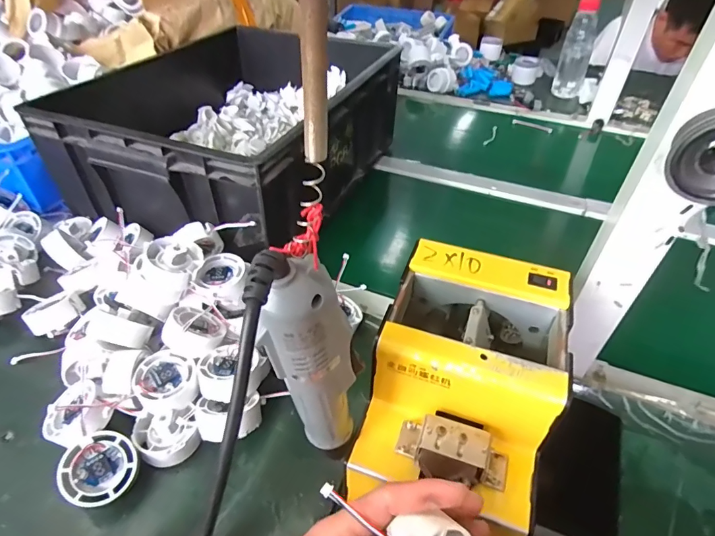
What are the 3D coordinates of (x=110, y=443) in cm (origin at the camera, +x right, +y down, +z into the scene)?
(-20.2, 14.4, 34.8)

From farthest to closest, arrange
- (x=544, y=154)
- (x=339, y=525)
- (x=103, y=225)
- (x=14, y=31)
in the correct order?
(x=544, y=154) > (x=14, y=31) > (x=103, y=225) > (x=339, y=525)

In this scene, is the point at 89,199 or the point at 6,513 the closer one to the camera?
the point at 6,513

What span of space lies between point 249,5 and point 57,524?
90.3 cm

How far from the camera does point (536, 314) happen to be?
0.334 m

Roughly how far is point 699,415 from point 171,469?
0.478 m

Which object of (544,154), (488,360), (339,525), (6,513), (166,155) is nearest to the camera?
(339,525)

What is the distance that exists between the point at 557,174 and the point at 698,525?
93.5cm

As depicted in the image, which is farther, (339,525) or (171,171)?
(171,171)

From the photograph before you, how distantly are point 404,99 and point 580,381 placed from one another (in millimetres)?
855

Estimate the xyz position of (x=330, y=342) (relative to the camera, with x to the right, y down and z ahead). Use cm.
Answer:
(-1.3, 3.6, 20.9)

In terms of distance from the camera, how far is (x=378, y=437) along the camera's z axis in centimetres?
31.0

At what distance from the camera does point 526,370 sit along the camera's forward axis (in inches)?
10.80

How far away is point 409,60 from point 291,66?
0.362 m

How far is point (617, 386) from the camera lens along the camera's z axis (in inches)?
16.86

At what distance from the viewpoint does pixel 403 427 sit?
30.9 cm

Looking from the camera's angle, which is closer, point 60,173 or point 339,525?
point 339,525

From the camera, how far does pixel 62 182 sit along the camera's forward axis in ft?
1.904

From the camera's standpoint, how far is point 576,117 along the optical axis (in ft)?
3.058

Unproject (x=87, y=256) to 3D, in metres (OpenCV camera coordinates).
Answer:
(-0.335, -0.014, 0.535)

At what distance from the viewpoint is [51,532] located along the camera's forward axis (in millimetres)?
326

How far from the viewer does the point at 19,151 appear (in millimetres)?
548

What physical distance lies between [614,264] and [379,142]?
523mm
